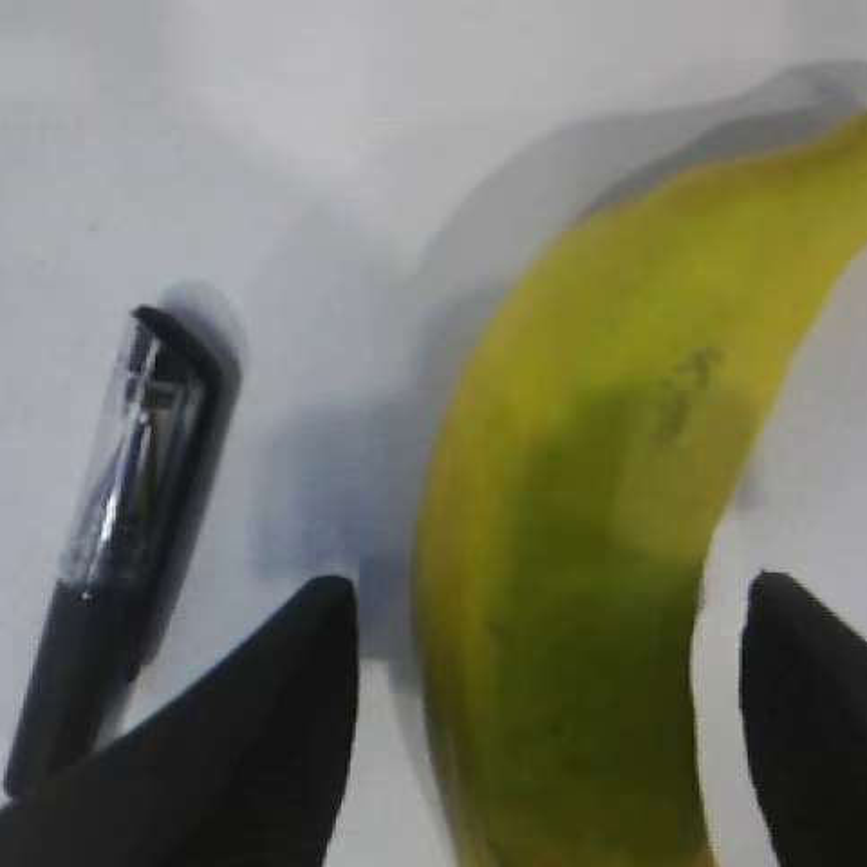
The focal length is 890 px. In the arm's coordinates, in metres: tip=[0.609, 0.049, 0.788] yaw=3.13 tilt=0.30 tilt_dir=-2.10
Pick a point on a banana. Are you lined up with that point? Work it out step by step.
Banana: pixel (618, 387)
Spot straight below the gripper: (550, 638)
Error right in the picture ≈ 0.004 m
Error up in the picture ≈ 0.036 m
Picture right, in the arm's axes = (cos(yaw), sin(yaw)) = (cos(3.13), sin(3.13)) = (-1.000, 0.012)
Picture up, in the arm's axes = (-sin(yaw), cos(yaw)) = (-0.012, -1.000)
Move = error right × picture right + error up × picture up = 0.004 × (-1.000, 0.012) + 0.036 × (-0.012, -1.000) = (-0.004, -0.036) m
Goal = tip + move = (0.609, 0.049) + (-0.004, -0.036) = (0.605, 0.013) m
Distance to move = √((-0.004)² + (-0.036)²) = 0.036 m
Lined up (within 0.02 m)? 0.036 ≥ 0.02, so no
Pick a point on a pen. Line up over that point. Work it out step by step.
Pen: pixel (165, 387)
Spot straight below the gripper: (550, 638)
Error right in the picture ≈ -0.049 m
Error up in the picture ≈ 0.034 m
Picture right, in the arm's axes = (cos(yaw), sin(yaw)) = (cos(3.13), sin(3.13)) = (-1.000, 0.012)
Picture up, in the arm's axes = (-sin(yaw), cos(yaw)) = (-0.012, -1.000)
Move = error right × picture right + error up × picture up = -0.049 × (-1.000, 0.012) + 0.034 × (-0.012, -1.000) = (0.049, -0.035) m
Goal = tip + move = (0.609, 0.049) + (0.049, -0.035) = (0.658, 0.014) m
Distance to move = √(0.049² + (-0.035)²) = 0.060 m
Already lined up (within 0.02 m)? 0.060 ≥ 0.02, so no
